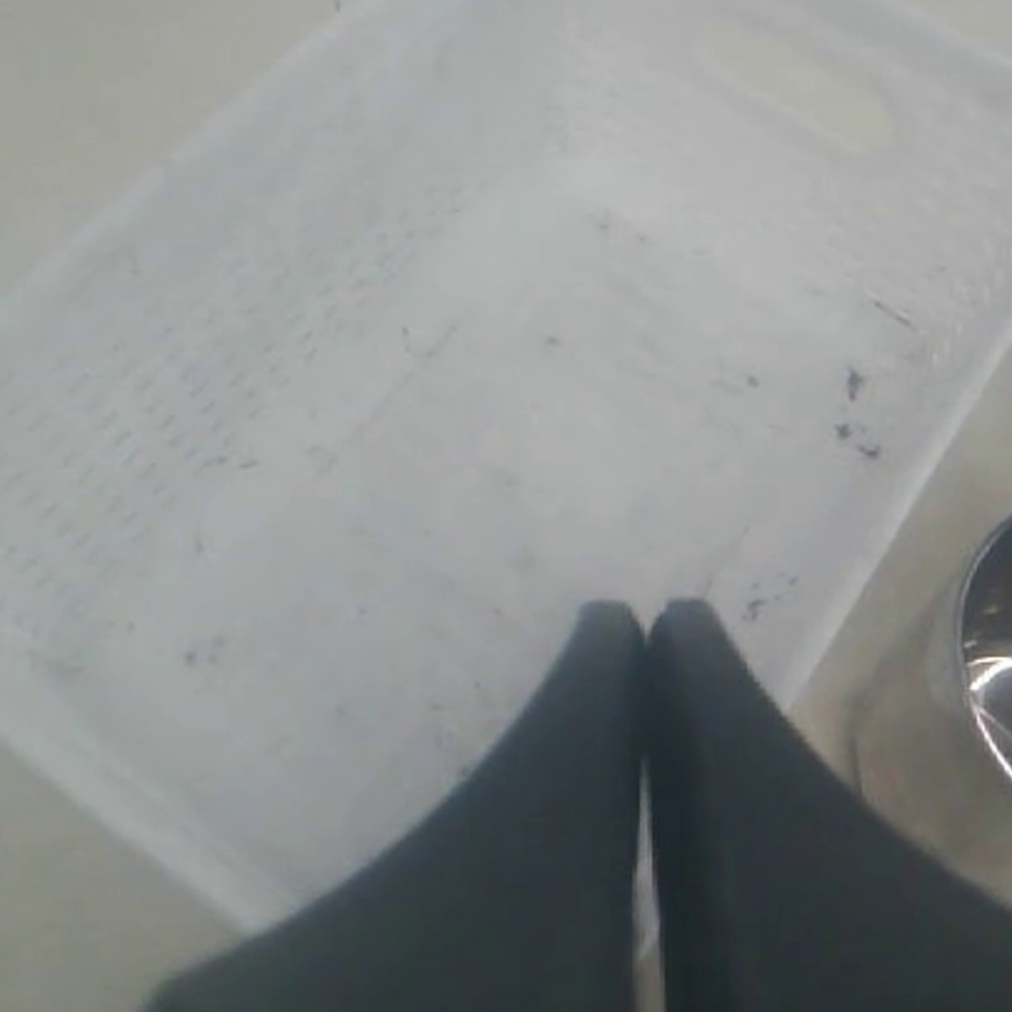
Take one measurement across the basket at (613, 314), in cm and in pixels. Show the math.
Real size ≈ 24.7 cm
Opposite edges: (61, 785), (944, 33)
Apparent size = √((944 - 61)² + (785 - 33)²) = 1160 px
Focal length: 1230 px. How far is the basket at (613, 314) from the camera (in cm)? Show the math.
Depth = focal length × real size / apparent size = 1230 × 24.7 / 1160 = 26.2 cm
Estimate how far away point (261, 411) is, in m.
0.294
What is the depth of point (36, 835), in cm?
25.8
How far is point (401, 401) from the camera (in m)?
0.306
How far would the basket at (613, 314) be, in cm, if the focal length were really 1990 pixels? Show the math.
Depth = focal length × real size / apparent size = 1990 × 24.7 / 1160 = 42.4 cm
